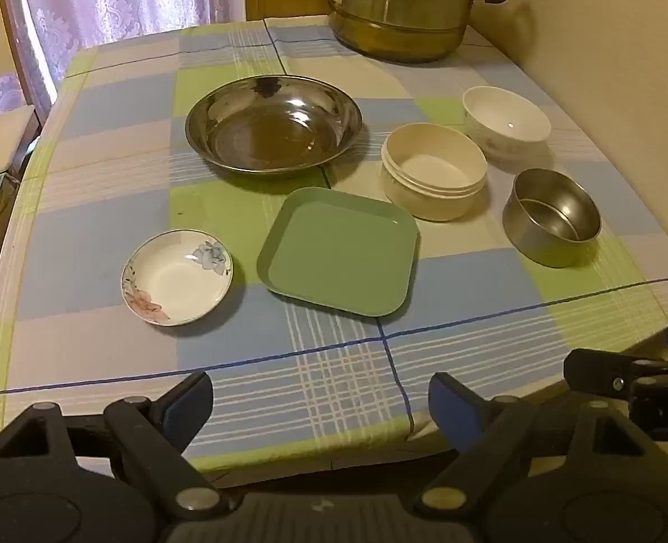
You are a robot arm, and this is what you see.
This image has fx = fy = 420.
Looking through the camera, the white flowered bowl at (507, 122) is about 0.518 m away.
The camera is separated from the small flowered dish at (176, 277) by 0.374 m.
Along the camera's viewing axis, the small steel bowl at (551, 216) is 0.464 m out.
The 3D distance between the green square plate at (339, 252) and the small steel bowl at (551, 216) comes to 0.271 m.
The estimated depth of the spot at (328, 200) from the camera is 0.445 m.
From the viewpoint of this photo, the wide steel basin at (273, 122) is 0.522 m away.
From the viewpoint of this photo, the cream round tub at (434, 170) is 0.493 m away.
The distance from the camera to the wall at (640, 104) is 0.472 m.
